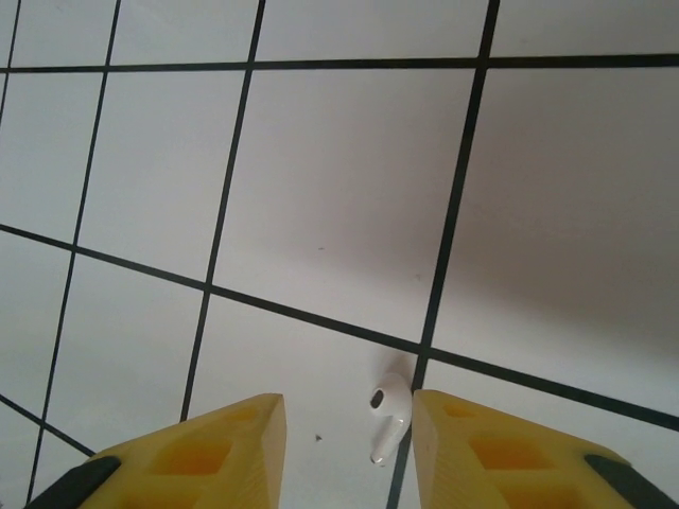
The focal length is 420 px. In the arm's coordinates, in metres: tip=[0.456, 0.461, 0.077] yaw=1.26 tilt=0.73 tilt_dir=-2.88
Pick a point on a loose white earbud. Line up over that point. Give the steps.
Loose white earbud: at (395, 415)
Going straight down, the gripper lands at: (419, 377)
Offset right in the picture ~ -0.008 m
Offset up in the picture ~ -0.013 m
Picture right, in the arm's axes = (cos(yaw), sin(yaw)) = (cos(1.26), sin(1.26)) = (0.306, 0.952)
Picture up, in the arm's axes = (-sin(yaw), cos(yaw)) = (-0.952, 0.306)
Move = offset right * picture right + offset up * picture up = -0.008 * (0.306, 0.952) + (-0.013) * (-0.952, 0.306) = (0.010, -0.012) m
Target = tip + move = (0.456, 0.461) + (0.010, -0.012) = (0.466, 0.449) m
Distance to move = sqrt(0.010**2 + (-0.012)**2) = 0.016 m
Lined up before the move (within 0.02 m)? 0.016 < 0.02, so yes
